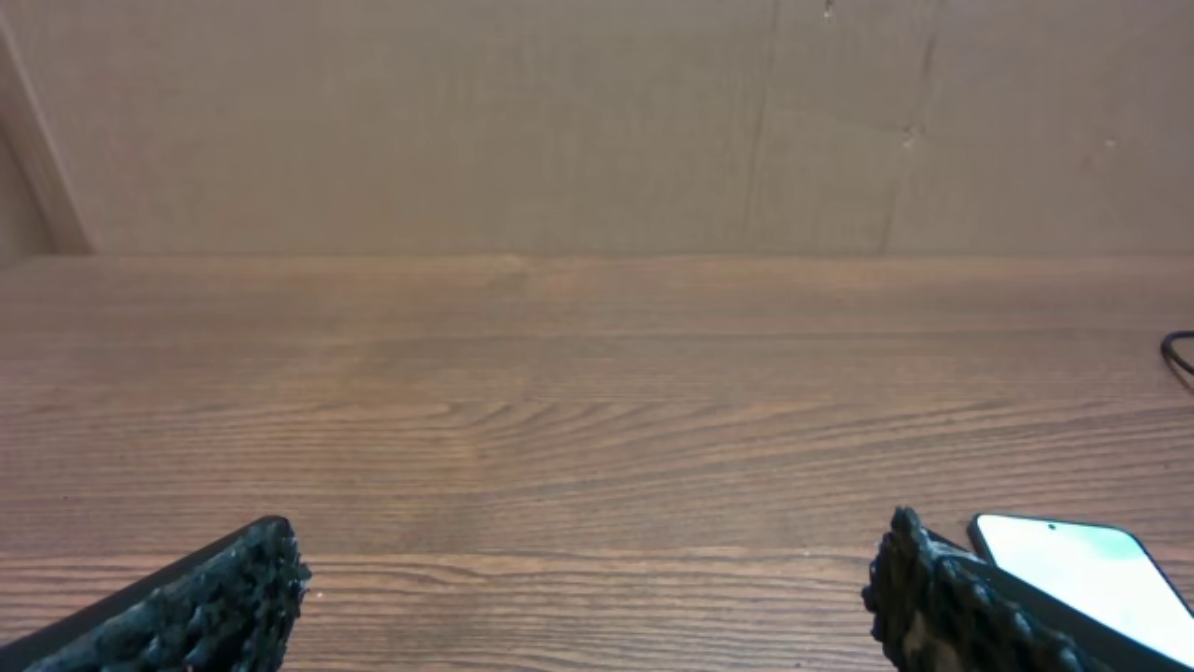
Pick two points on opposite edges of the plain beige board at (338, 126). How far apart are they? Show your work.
Physical size ≈ 66.2 cm
Opposite edges: (47, 126), (756, 126)
Size in the image = 756 - 47 = 709 px
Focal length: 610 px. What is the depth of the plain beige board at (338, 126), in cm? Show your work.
Depth = focal length · physical size / size in the image = 610 · 66.2 / 709 = 57.0 cm
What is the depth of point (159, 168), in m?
0.581
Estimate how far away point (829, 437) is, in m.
0.374
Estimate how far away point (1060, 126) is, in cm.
56.3
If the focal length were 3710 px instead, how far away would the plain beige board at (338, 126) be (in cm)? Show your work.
Depth = focal length · physical size / size in the image = 3710 · 66.2 / 709 = 346.4 cm
